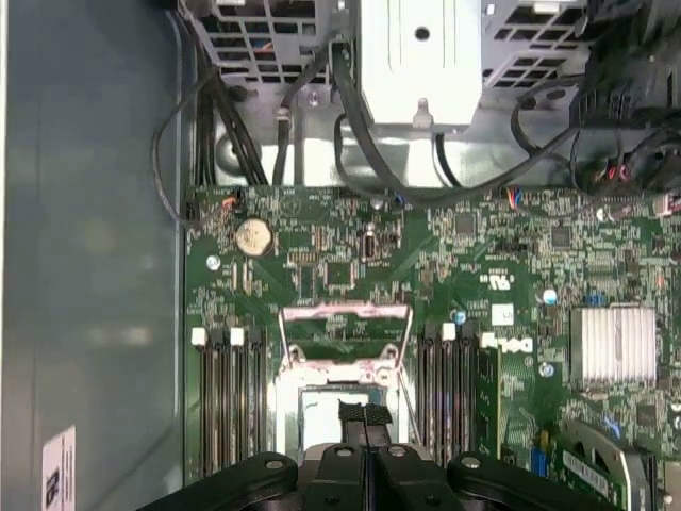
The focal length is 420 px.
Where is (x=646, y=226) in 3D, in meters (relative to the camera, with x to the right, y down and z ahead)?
(0.189, -0.022, 0.256)

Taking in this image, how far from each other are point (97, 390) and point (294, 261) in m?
0.122

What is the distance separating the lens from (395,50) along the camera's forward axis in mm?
168

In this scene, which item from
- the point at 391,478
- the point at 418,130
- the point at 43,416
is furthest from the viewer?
the point at 418,130

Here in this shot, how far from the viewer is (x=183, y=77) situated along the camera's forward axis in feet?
0.792

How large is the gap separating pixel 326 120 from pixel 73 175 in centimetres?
15.9

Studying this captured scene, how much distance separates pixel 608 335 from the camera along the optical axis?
24.4cm

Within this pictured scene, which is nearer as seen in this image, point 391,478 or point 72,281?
point 391,478

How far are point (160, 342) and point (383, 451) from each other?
145mm

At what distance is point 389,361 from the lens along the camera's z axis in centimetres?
24.7

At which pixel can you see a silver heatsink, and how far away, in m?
(612, 346), 0.244 m

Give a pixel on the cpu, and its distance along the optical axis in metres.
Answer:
(319,409), 0.240 metres

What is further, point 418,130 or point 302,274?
point 302,274

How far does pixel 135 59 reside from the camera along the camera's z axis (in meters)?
0.185

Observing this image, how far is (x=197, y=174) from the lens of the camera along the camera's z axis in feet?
0.848

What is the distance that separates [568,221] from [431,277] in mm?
92

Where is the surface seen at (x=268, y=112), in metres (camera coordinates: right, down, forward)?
(-0.044, -0.094, 0.266)

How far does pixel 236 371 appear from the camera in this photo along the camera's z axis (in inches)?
9.55

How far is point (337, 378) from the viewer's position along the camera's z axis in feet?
0.788
